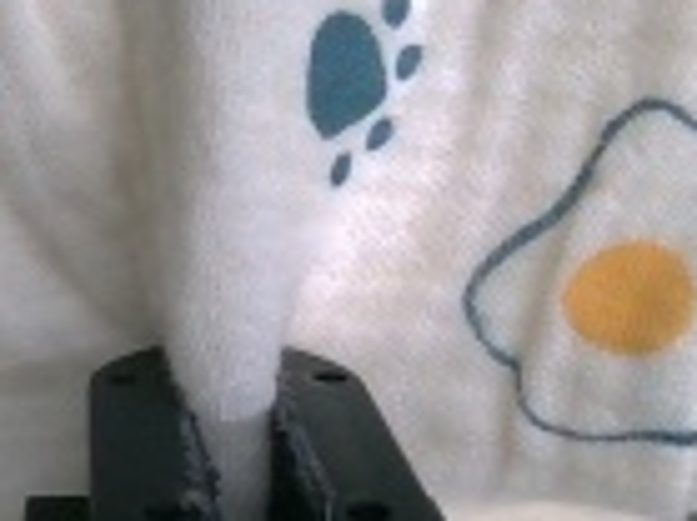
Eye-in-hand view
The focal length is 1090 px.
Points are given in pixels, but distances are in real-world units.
Q: What's the spatial distance between the point at (37, 107) and the point at (157, 313)? Roughly is fine.
A: Approx. 24 mm.
Q: How far is the point at (664, 503) to the white printed cloth seen at (188, 192)? Roughly is fine.
A: Approx. 67 mm.
Q: Guess how far the white printed cloth seen at (188, 192) is from the lens. Roughly is fine.
A: Approx. 103 mm.
Q: How far off is the point at (87, 308) from whoever took this picture? Roughly is fine.
A: Approx. 117 mm.
Q: Depth reading at the point at (132, 278)? Roughly is fine.
A: Approx. 115 mm.
Q: What's the straight distance from the point at (87, 308) over to the point at (258, 252)? Roughly is fine.
A: Approx. 25 mm.
Q: Along the viewing direction, how far away is the point at (258, 252)? Roughly is fine.
A: Approx. 103 mm.
Q: What is the true 3D distance from the point at (308, 112) to the point at (132, 278)? Roughly is fine.
A: Approx. 26 mm.
